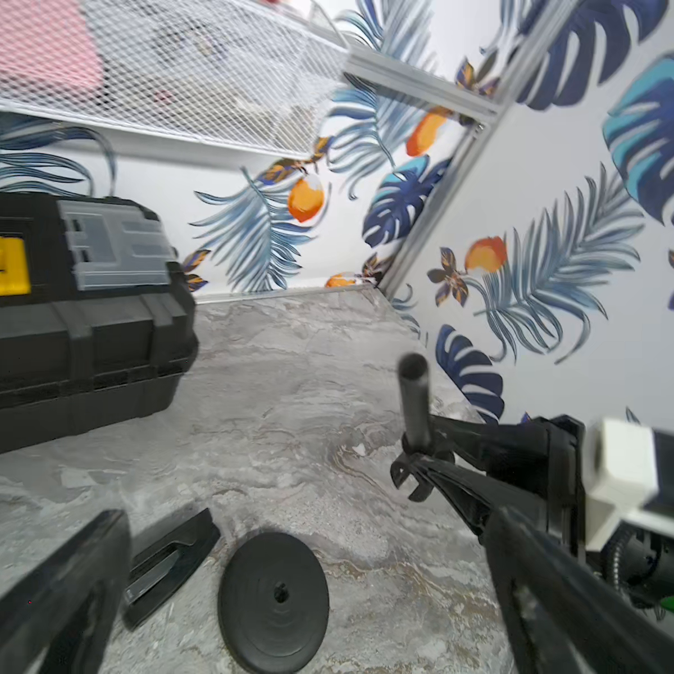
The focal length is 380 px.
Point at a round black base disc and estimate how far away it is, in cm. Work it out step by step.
Pixel: (272, 595)
Edges: (218, 603), (328, 603)
Apparent span = 328 - 218 = 110 px
True span ~ 11.4 cm
Depth = focal length * true span / apparent span = 380 * 11.4 / 110 = 39.4 cm
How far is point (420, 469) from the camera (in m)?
0.249
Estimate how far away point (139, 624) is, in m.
0.320
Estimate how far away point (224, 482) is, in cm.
44.7
